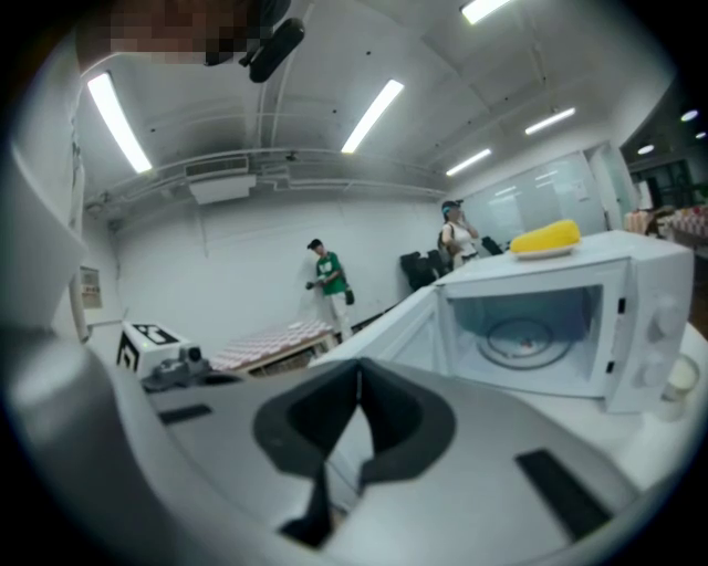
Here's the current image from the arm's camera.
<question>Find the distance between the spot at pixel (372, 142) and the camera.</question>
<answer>312.7 cm.</answer>
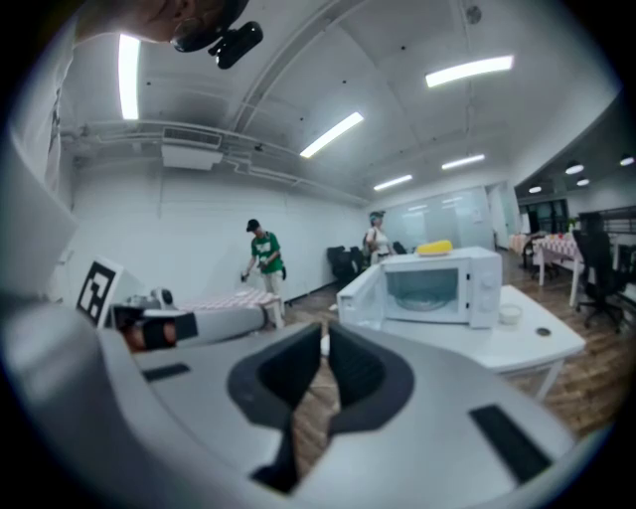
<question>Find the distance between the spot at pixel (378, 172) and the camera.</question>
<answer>493.0 cm.</answer>
